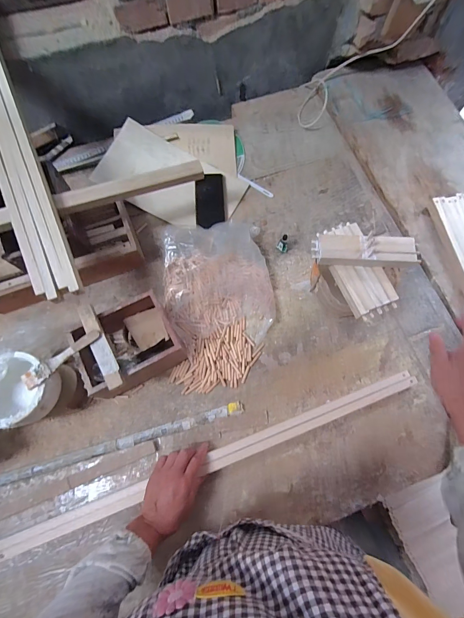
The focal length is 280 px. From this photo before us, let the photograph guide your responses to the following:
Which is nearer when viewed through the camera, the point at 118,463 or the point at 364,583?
the point at 364,583

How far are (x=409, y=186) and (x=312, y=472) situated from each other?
760 millimetres

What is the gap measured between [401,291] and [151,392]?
621mm

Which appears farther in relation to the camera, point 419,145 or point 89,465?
point 419,145

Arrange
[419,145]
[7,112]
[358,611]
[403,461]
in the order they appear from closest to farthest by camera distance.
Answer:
[358,611] < [403,461] < [7,112] < [419,145]

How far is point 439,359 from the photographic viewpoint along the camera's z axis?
1.416 ft

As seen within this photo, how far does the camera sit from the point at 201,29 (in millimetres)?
763

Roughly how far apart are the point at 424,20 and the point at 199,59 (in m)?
0.597

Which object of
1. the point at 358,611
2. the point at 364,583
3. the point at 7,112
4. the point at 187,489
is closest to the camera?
the point at 358,611

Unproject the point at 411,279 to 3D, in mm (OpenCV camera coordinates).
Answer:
(440, -65, 667)

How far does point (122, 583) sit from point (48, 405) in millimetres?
303

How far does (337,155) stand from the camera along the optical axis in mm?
813

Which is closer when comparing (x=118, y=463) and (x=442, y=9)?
(x=118, y=463)

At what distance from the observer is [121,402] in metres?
0.576

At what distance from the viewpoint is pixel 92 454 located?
53.4cm

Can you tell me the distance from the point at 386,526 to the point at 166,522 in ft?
3.384

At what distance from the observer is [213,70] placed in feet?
2.756

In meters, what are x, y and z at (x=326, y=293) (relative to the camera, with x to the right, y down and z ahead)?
(0.190, -0.025, 0.549)

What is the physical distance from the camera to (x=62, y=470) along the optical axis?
20.76 inches

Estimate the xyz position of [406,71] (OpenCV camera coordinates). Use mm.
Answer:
(528, -701, 891)

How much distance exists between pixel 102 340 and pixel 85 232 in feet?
0.960

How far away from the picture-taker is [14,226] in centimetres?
53.5

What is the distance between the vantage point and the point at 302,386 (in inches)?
22.71
